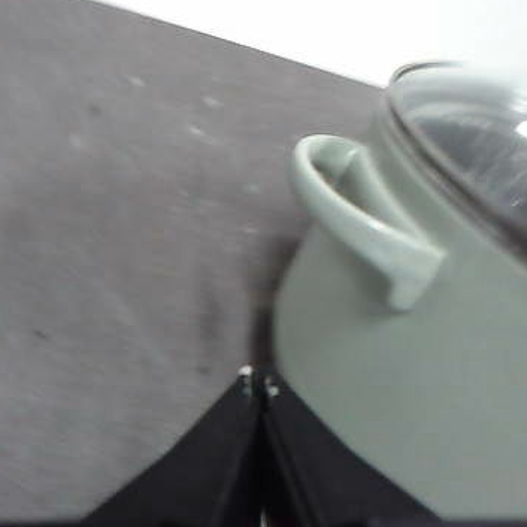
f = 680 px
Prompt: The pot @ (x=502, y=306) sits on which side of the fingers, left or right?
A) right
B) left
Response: A

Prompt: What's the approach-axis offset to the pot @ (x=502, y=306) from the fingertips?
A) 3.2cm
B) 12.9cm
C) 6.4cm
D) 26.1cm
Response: C

